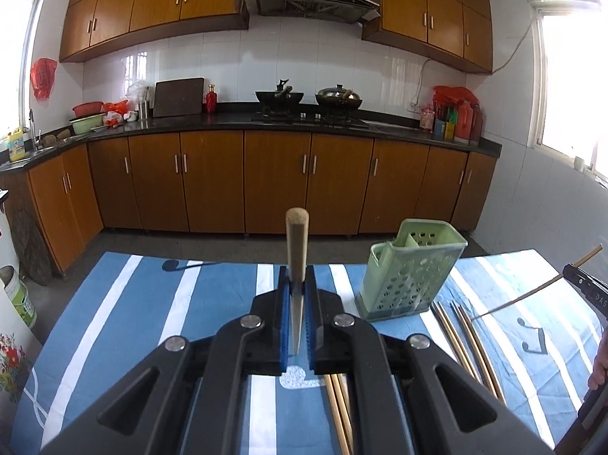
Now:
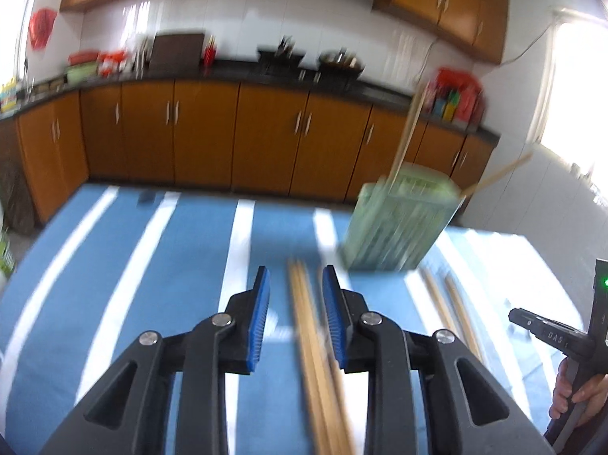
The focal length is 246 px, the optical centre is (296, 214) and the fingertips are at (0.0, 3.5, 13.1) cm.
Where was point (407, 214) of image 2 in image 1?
[416, 263]
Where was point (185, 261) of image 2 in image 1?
[216, 324]
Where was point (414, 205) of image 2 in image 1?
[421, 257]
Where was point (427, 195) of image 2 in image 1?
[433, 244]
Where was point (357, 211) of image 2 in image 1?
[370, 264]
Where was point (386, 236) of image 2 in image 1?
[400, 283]
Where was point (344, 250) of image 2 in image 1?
[361, 299]
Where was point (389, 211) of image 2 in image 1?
[399, 264]
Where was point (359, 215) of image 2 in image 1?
[372, 269]
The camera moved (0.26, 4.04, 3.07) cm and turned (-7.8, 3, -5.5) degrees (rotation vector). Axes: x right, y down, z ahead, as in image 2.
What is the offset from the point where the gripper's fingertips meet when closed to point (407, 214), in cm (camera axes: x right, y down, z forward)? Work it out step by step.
In image 1: (416, 263)
Lens distortion: too large to triangulate
Depth: about 27.6 cm
Right of the camera: about 13.4 cm
Down from the camera: about 0.0 cm
Offset = (right, down, depth) - fingertips = (13.4, 0.0, 27.6) - (0.0, 3.5, 13.1) = (13.4, -3.5, 14.5) cm
Would closing now pinch that exact spot? no
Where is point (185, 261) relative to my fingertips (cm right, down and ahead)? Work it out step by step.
In image 1: (216, 324)
Lens distortion: too large to triangulate
Depth: about 30.0 cm
Right of the camera: about -14.9 cm
Down from the camera: about 6.3 cm
Offset = (right, down, depth) - fingertips = (-14.9, 6.3, 30.0) - (0.0, 3.5, 13.1) = (-14.9, 2.8, 16.9) cm
Would closing now pinch that exact spot? no
